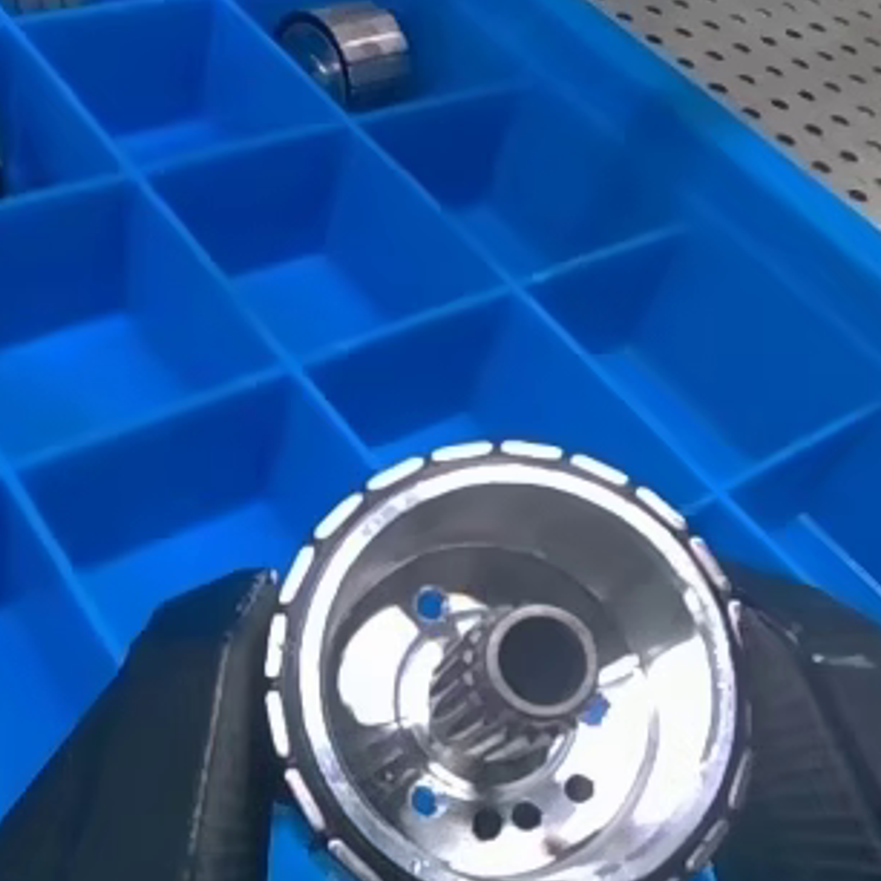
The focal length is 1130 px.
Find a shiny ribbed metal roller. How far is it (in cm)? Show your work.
Position in the image: (505, 709)
Endpoints: (269, 692), (738, 692)
Span in pixels = 738 - 269 = 469 px
Physical span: about 3.6 cm
Depth = focal length * physical span / span in pixels = 1130 * 3.6 / 469 = 8.7 cm
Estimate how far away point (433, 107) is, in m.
0.26
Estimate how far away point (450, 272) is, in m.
0.23
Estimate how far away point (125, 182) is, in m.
0.22
